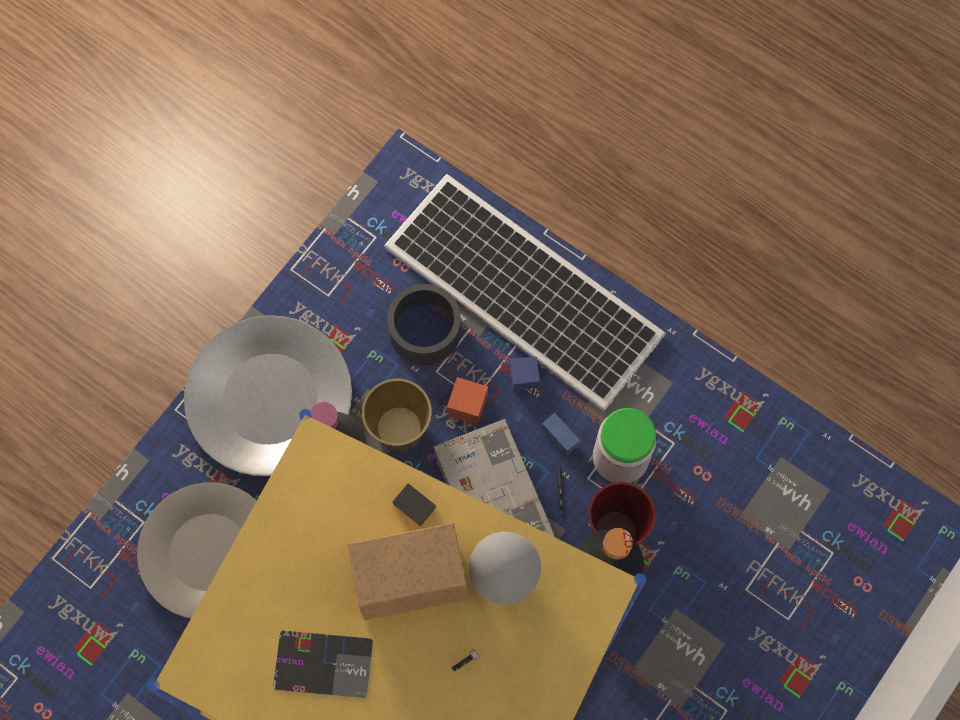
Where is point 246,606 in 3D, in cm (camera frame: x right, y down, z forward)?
(-21.6, 22.8, 149.5)

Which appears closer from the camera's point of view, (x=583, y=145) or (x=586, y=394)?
(x=586, y=394)

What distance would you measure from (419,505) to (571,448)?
1.713ft

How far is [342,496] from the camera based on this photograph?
5.011 ft

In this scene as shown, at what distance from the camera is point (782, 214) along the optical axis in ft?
9.538

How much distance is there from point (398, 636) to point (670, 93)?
5.660 feet

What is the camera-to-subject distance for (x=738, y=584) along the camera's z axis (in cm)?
197.2

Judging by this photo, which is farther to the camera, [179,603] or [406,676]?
[179,603]

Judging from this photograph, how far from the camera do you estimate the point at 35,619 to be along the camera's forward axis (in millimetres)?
1958

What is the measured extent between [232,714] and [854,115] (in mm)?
1921

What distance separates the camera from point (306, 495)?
5.012ft

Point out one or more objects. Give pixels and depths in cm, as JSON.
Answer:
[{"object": "box", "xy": [407, 571], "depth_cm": 142.6}]

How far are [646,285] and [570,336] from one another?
837 millimetres

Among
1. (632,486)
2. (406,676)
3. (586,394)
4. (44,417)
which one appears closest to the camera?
(406,676)

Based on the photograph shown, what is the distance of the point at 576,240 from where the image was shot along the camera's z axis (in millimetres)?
2891

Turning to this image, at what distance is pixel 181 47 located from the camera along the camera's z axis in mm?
3010

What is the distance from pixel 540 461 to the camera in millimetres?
2020

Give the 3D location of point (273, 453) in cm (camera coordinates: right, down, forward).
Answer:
(-25.8, 11.7, 201.3)
